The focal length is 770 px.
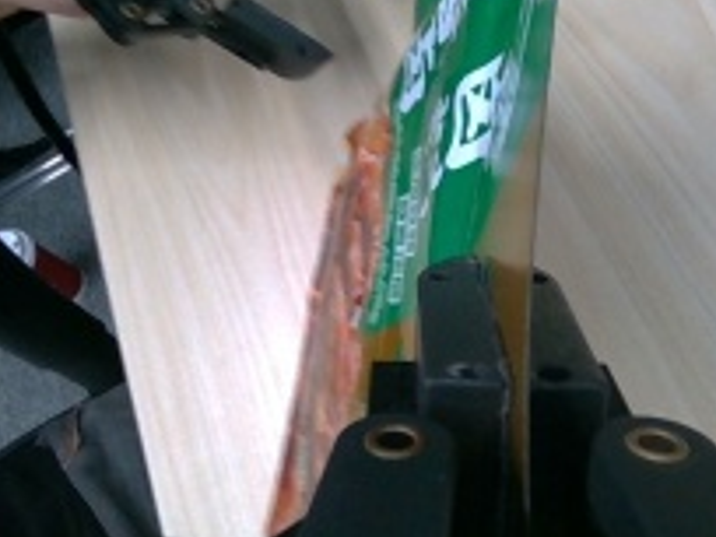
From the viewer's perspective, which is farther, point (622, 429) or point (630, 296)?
point (630, 296)

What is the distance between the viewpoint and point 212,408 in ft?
0.975

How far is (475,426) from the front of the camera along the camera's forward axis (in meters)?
0.077

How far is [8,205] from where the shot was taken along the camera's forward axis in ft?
4.566

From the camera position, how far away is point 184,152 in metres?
0.345

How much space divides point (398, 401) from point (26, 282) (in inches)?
18.24

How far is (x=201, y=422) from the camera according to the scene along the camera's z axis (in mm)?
297

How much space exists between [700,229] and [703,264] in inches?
0.48

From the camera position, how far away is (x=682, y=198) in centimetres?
24.9

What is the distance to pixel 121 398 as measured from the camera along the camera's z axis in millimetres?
431

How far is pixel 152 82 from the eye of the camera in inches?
14.48

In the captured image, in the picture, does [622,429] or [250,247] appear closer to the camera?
[622,429]

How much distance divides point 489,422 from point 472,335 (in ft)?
0.043

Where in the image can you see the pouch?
[465, 103]

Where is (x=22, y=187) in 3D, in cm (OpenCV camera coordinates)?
(-59.2, -14.4, 138.7)

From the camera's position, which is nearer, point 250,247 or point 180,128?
point 250,247

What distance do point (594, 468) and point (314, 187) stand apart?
252 mm

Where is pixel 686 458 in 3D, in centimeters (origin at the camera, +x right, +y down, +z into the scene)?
(2.9, 1.7, 6.7)
